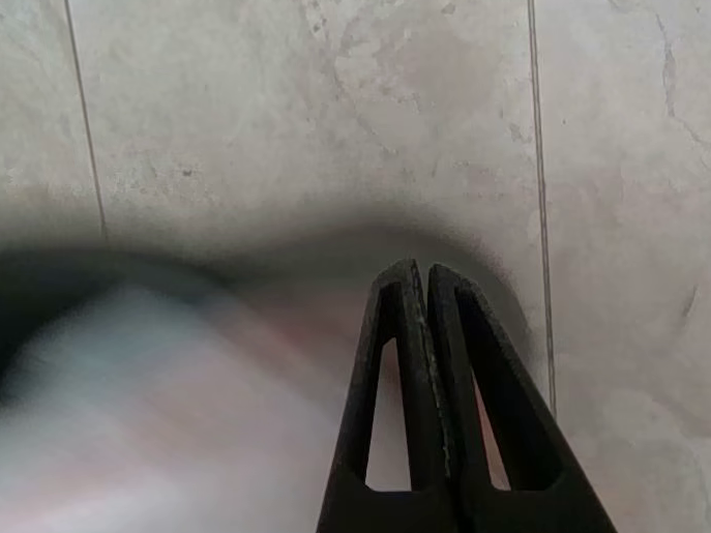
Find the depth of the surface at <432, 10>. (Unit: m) ~0.378 meters.
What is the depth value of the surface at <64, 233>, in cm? ~49.9 centimeters.
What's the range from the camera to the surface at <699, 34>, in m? ~0.328 meters.
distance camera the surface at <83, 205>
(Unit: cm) ~49.1 centimeters.
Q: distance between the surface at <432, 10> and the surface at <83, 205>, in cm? ~28.4 centimeters.
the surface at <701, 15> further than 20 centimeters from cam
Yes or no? Yes.
